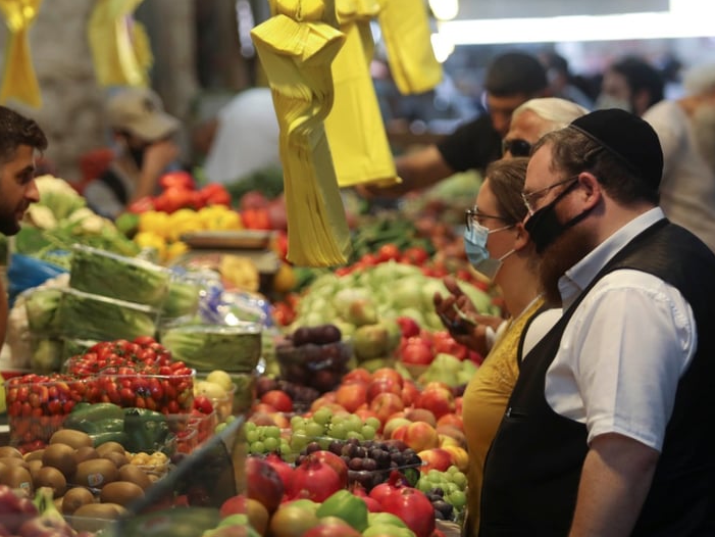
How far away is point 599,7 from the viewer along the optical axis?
1034 inches

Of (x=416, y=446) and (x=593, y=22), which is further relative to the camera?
(x=593, y=22)

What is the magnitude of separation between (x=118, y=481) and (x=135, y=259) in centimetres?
238

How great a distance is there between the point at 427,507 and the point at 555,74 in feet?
32.9

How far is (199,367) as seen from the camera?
4981 mm

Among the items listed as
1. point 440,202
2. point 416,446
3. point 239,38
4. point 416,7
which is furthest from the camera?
point 239,38

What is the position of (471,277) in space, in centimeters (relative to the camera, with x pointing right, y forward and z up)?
(57, 691, -4)

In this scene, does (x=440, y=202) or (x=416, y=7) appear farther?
(x=440, y=202)

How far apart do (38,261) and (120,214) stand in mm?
3178

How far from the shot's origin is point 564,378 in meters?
3.31

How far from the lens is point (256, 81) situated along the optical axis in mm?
17499

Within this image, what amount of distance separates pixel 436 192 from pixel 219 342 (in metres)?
5.82

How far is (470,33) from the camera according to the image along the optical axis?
30732 millimetres

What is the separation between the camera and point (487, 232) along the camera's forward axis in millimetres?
4190

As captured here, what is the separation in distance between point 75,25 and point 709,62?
5707 millimetres

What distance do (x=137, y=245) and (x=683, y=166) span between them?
2747 mm

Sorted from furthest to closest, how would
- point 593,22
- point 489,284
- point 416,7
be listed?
1. point 593,22
2. point 489,284
3. point 416,7

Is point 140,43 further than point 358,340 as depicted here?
Yes

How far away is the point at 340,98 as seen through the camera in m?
4.60

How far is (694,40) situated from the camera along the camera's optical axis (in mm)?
33321

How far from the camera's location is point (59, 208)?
7263mm

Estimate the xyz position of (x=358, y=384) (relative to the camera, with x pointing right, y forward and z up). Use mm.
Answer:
(4, 4925, -407)

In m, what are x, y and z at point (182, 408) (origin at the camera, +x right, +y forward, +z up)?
(-0.50, 4.02, -0.40)
